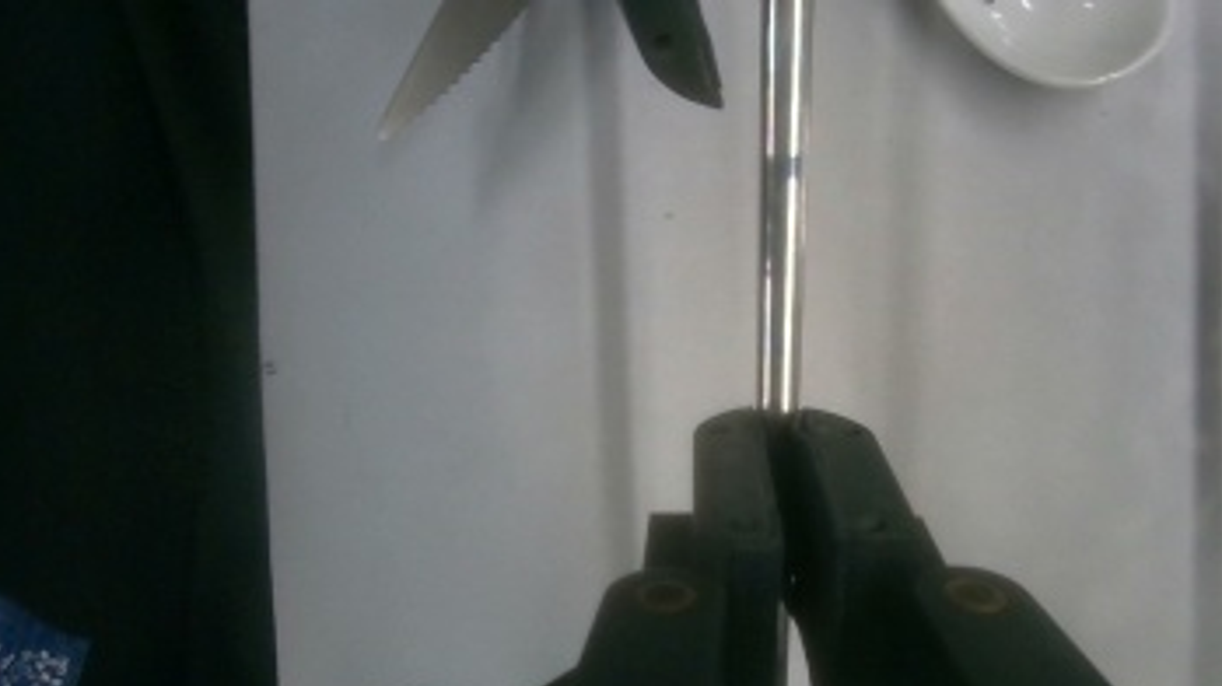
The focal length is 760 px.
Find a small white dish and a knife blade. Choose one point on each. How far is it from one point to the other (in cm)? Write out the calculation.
Small white dish: pixel (1062, 43), depth ≈ 18.0 cm
Knife blade: pixel (446, 40), depth ≈ 14.6 cm
Offset in the image plane ≈ 13.6 cm
Depth offset = 18.0 - 14.6 = 3.4 cm
Straight-line distance = √(offset in the image plane² + depth offset²) = √(13.6² + 3.4²) = 14.0 cm
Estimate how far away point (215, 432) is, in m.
0.20
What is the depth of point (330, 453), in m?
0.17
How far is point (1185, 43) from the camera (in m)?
0.18
